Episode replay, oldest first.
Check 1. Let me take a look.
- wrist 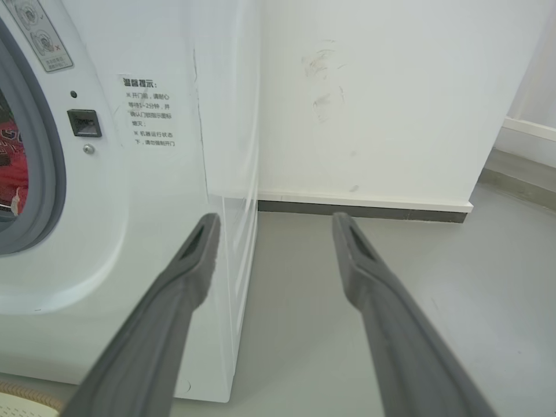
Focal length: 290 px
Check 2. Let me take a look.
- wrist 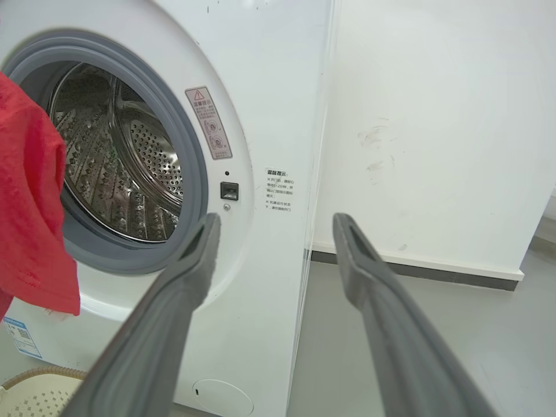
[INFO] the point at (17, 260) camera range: 20.9 centimetres.
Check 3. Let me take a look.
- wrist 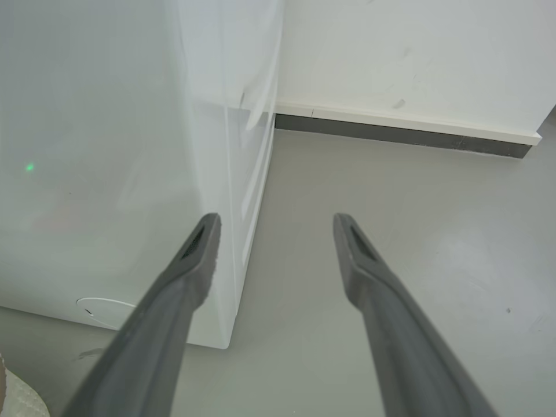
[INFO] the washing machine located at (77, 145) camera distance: 14.4 centimetres.
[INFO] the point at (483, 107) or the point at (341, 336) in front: The point at (341, 336).
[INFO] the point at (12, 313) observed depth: 39.0 centimetres.
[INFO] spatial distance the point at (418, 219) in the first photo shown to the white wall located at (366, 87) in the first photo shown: 47.6 centimetres.
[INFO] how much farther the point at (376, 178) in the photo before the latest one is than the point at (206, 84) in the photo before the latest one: 58.4 centimetres.
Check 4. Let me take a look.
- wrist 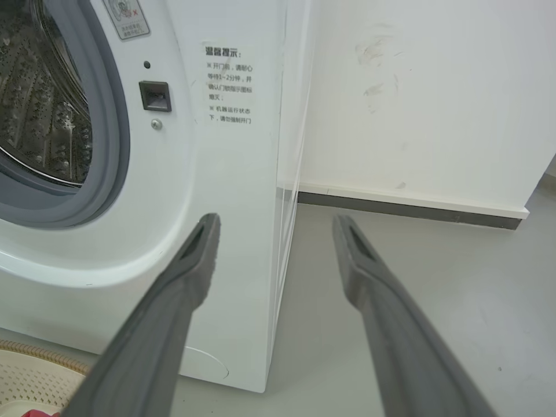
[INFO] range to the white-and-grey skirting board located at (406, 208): 89.3 centimetres.
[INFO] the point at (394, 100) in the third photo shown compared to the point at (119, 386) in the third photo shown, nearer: The point at (119, 386) in the third photo shown.
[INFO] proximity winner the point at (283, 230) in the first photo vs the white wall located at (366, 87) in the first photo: The white wall located at (366, 87) in the first photo.
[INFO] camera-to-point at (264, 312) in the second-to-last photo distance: 43.9 centimetres.
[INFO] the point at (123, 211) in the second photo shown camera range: 54.1 centimetres.
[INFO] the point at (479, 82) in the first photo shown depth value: 71.5 centimetres.
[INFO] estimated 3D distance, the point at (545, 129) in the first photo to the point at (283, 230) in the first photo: 121.4 centimetres.
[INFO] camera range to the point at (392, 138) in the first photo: 80.8 centimetres.
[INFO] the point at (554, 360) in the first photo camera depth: 57.2 centimetres.
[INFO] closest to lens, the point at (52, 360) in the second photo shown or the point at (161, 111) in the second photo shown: The point at (161, 111) in the second photo shown.
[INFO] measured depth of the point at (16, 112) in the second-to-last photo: 13.3 centimetres.
